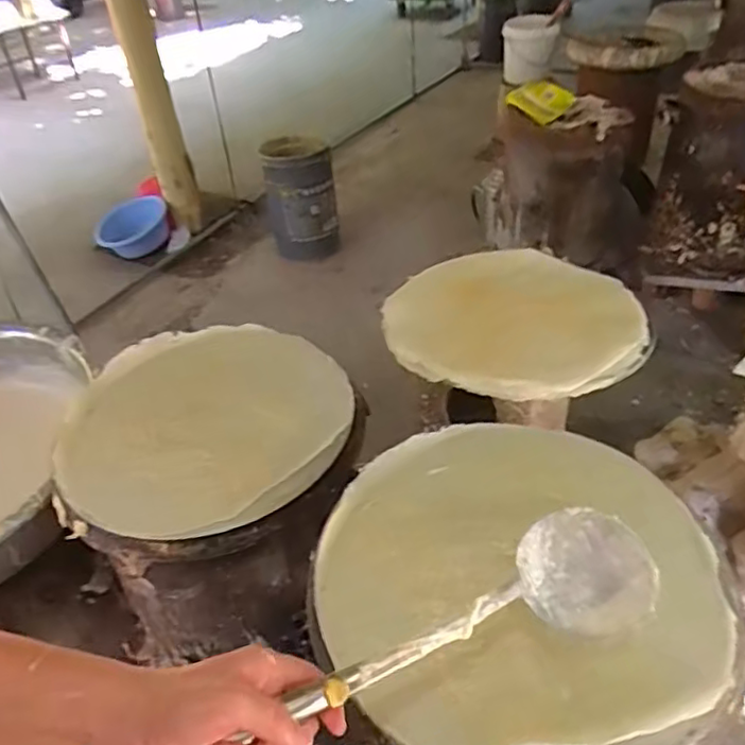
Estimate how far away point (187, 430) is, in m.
0.863
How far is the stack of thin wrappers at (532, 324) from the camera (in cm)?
101.8
